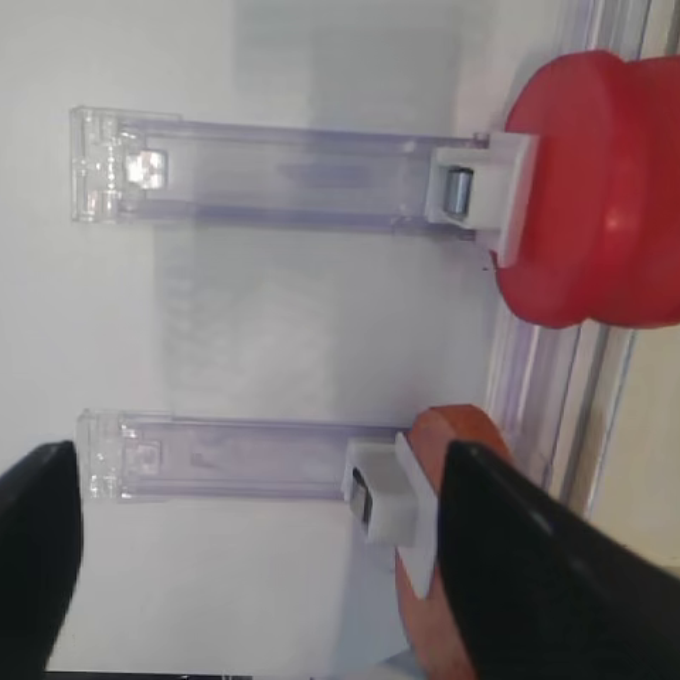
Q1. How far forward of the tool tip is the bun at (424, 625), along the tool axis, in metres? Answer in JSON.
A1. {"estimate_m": 0.076}

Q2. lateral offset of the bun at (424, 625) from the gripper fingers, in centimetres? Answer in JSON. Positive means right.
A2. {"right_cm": 5.6}

